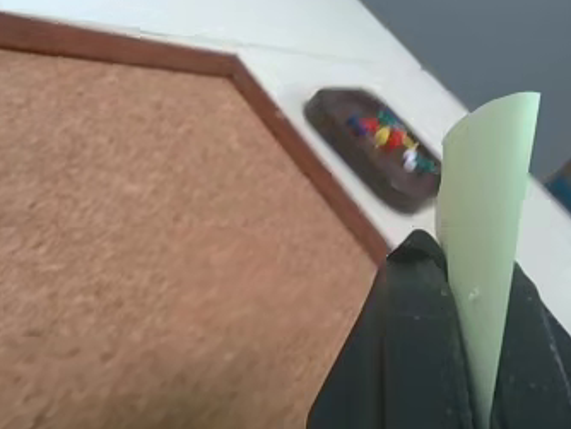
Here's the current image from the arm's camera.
Estimate the camera's range to point (65,41).
25.7 centimeters.
When you look at this photo, can you tell me which of the two, point (146,248) or point (200,400), is positioned farther away from the camera that took it?
Point (146,248).
Say which is nearer to the lens: point (130,129) or point (57,346).
Point (57,346).
Can you measure point (146,248) to point (200,400)?
5.1 centimeters.
In this picture, how far from the camera is point (5,267)?
17.2 centimeters.
what depth is point (325,323) at
22.9 centimeters.
how far is it point (325,323) to point (65,41)
13.9 centimeters.
